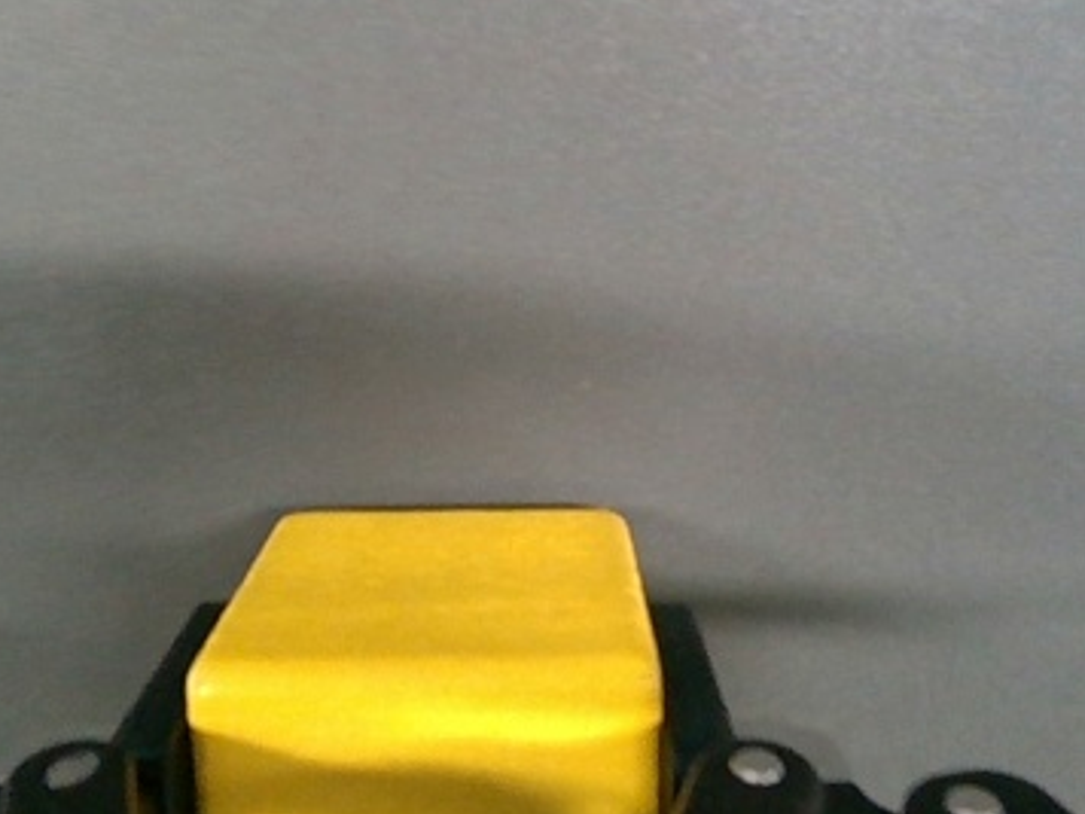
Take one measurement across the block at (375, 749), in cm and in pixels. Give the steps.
True span ≈ 4.8 cm
Opposite edges: (193, 749), (665, 749)
Span in pixels = 665 - 193 = 472 px
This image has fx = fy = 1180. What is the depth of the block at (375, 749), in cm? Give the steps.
Depth = focal length * true span / span in pixels = 1180 * 4.8 / 472 = 12.0 cm
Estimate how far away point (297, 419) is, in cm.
17.4
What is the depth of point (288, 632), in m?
0.13
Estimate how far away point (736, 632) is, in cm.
17.9
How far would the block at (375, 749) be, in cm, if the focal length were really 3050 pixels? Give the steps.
Depth = focal length * true span / span in pixels = 3050 * 4.8 / 472 = 31.0 cm
